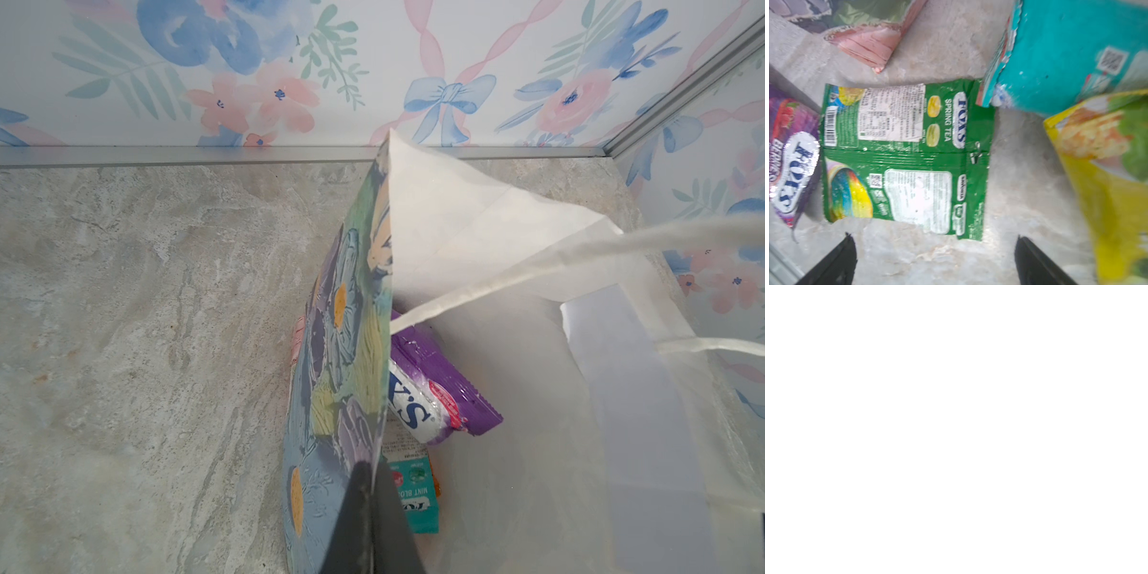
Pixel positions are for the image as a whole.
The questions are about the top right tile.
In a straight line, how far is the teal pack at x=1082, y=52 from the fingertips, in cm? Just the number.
13.5
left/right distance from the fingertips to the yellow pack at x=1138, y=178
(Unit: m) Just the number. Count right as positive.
0.102
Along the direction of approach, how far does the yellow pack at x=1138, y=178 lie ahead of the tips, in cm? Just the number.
1.0
